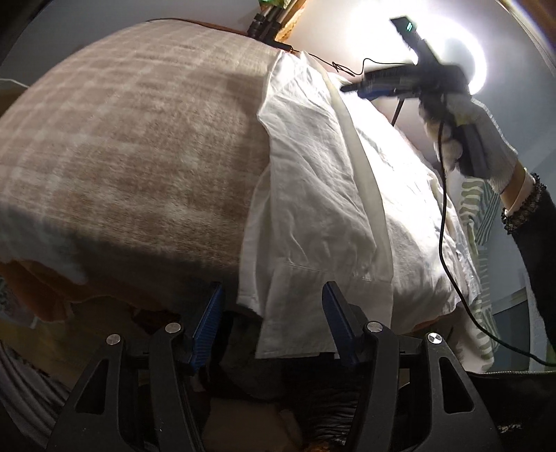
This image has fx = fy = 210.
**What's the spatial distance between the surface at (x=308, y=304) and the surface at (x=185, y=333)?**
About 8.9cm

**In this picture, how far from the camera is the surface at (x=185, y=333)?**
About 7.1cm

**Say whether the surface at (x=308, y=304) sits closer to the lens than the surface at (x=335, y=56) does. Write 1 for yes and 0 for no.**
1

